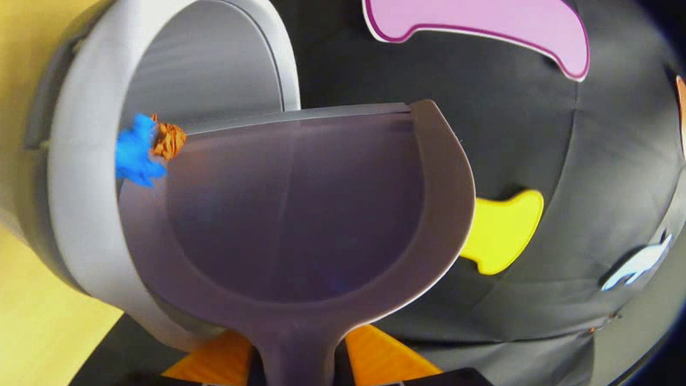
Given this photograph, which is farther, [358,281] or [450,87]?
[450,87]

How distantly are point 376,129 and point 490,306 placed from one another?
1.799 feet

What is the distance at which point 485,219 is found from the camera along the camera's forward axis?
37.5cm

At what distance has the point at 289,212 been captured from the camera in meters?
0.16

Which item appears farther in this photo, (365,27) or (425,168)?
(365,27)

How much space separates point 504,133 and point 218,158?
35.3 centimetres

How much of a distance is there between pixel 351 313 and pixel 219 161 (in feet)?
0.42

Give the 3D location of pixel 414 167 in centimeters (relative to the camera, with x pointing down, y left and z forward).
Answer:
(-1.8, -4.5, 17.0)

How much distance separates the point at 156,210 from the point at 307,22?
1.064 ft

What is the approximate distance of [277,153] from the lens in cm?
16.7

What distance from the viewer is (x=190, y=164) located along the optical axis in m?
0.16

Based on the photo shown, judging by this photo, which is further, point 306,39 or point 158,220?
point 306,39

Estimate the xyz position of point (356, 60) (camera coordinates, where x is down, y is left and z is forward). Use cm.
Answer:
(-19.2, -2.4, 31.9)

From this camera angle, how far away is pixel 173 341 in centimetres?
8.1

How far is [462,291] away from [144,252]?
1.684 feet

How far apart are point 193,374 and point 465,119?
15.15 inches

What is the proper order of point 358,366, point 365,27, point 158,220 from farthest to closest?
point 365,27 > point 158,220 > point 358,366

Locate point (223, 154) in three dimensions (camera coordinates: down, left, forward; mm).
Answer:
(-29, 76, 164)

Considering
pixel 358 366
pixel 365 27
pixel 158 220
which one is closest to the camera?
pixel 358 366

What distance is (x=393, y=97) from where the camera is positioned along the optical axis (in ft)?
1.10

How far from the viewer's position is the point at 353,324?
10.9 cm

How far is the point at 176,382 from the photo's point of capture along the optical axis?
0.173 feet

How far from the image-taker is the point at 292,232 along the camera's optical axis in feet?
0.50
